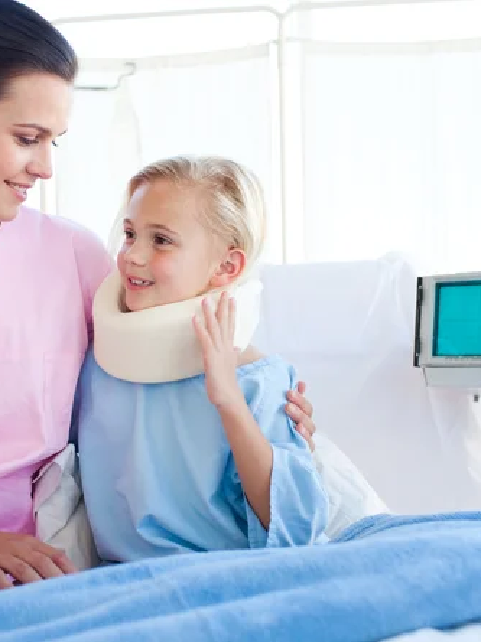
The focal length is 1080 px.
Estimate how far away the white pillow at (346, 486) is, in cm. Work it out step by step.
Opposite edges: (315, 432), (359, 521)
Real span: about 15.8 cm
Span in pixels = sqrt((359 - 315)^2 + (521 - 432)^2) = 99 px
Distance = focal length * real span / span in pixels = 1080 * 15.8 / 99 = 172.4 cm
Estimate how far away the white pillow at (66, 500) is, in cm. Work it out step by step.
Opposite edges: (58, 453), (82, 571)
Real span: about 18.3 cm
Span in pixels = sqrt((82 - 58)^2 + (571 - 453)^2) = 120 px
Distance = focal length * real span / span in pixels = 1080 * 18.3 / 120 = 164.7 cm
